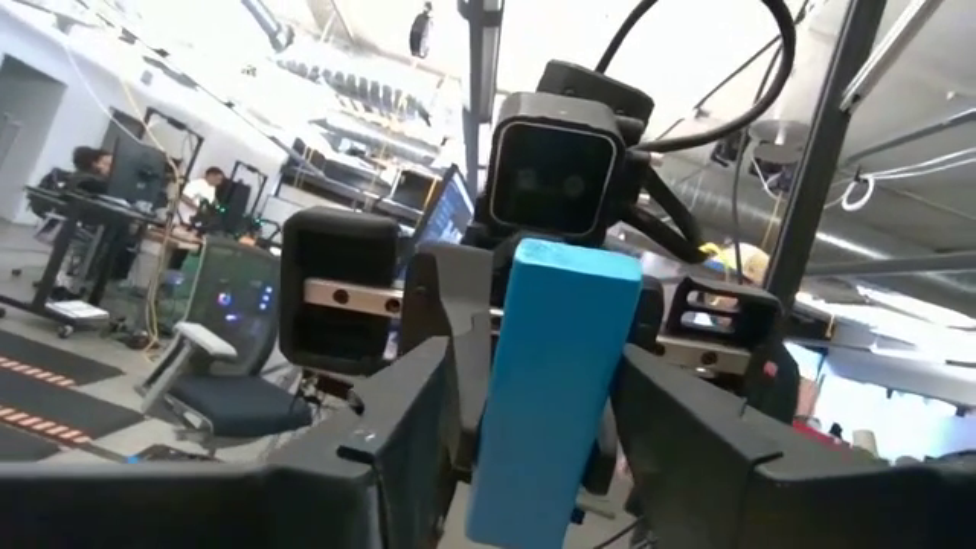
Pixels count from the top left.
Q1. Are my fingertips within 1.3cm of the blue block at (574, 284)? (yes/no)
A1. no

